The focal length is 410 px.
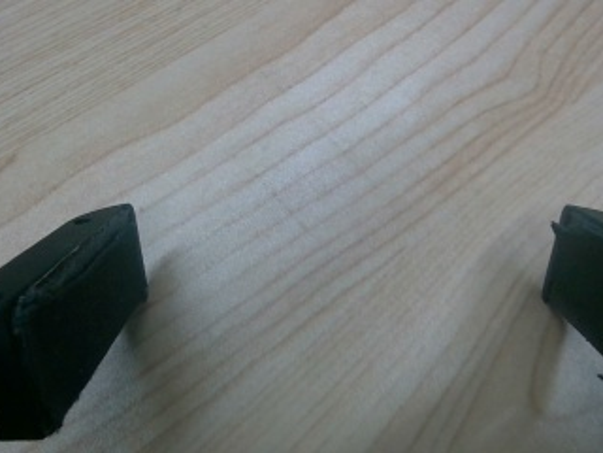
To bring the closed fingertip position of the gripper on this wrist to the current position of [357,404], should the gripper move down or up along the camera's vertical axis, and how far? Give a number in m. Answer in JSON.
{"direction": "down", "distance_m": 0.044}

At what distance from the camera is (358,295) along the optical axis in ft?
0.377

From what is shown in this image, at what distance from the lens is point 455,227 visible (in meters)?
0.119

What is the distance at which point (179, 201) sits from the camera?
12.7 centimetres

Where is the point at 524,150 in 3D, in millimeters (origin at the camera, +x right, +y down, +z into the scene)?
(70, -24, 126)

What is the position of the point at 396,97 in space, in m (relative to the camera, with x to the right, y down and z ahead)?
(0.032, -0.043, 0.135)

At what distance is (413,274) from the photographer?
116 millimetres

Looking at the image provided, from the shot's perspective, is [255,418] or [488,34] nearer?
[255,418]

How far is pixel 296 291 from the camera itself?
0.381 ft

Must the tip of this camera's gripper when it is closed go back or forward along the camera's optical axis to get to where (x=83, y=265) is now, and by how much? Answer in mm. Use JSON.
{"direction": "back", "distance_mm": 38}

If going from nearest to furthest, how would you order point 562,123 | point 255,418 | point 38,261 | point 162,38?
point 38,261 → point 255,418 → point 562,123 → point 162,38

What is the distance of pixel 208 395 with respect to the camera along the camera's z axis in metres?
0.109

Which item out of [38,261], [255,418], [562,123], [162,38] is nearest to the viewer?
[38,261]

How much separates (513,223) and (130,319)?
11.4 centimetres

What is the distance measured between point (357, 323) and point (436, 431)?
0.033 metres

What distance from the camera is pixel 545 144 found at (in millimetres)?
127

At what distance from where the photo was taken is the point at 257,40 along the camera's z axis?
0.483 ft

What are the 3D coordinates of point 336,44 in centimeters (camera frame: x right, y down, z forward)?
(1.2, -6.5, 14.5)

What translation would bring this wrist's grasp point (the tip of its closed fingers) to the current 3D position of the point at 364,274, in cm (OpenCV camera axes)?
(0.5, 1.2, 0.5)

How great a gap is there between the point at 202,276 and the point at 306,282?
0.030 metres

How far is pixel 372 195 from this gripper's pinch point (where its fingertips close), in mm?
19

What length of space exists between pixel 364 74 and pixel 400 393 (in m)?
0.101

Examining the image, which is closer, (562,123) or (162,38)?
(562,123)

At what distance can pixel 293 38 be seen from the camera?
147mm

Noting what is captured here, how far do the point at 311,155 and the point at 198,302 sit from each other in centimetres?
5.6

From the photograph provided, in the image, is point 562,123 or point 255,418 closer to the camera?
point 255,418
